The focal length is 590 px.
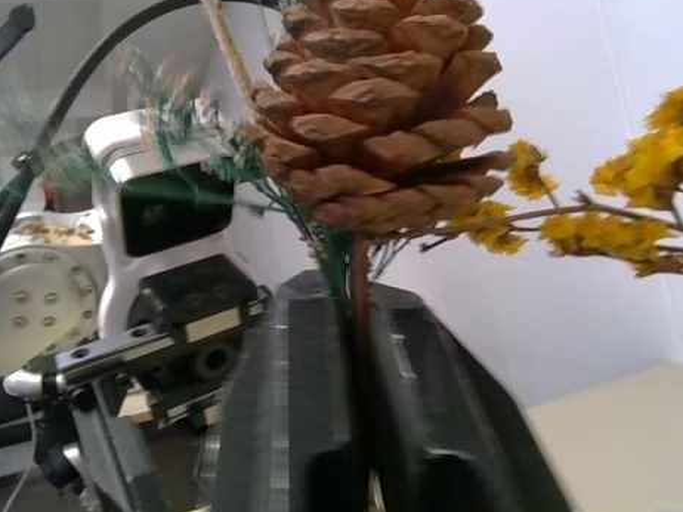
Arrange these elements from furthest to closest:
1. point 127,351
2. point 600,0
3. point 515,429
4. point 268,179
point 600,0 > point 127,351 > point 268,179 > point 515,429

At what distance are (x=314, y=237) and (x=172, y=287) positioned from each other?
0.126 meters

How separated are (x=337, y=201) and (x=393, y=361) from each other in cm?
2.3

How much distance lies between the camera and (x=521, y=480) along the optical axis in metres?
0.063

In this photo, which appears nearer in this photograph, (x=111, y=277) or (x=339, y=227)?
(x=339, y=227)

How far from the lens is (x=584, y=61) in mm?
793

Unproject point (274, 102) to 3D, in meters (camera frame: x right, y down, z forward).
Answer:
(-0.010, -0.023, 0.085)

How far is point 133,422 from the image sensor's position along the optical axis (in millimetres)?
170

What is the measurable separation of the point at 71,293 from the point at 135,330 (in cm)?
8.0

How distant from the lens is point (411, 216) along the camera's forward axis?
0.262 ft

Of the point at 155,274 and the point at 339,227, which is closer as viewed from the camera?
the point at 339,227

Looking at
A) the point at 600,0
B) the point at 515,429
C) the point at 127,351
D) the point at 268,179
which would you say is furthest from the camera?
the point at 600,0

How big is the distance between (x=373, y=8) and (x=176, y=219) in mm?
138

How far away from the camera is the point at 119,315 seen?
0.212 meters

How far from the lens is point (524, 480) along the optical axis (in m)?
0.063

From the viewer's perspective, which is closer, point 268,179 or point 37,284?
point 268,179

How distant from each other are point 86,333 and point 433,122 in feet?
0.750

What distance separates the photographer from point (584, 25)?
0.782 meters

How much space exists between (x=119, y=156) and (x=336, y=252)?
0.130 m

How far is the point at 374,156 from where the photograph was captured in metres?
0.079

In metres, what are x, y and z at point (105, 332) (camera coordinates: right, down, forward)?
(-0.089, 0.029, 0.214)

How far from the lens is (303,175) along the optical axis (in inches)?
3.22

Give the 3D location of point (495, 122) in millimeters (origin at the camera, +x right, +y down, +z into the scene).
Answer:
(22, -19, 85)
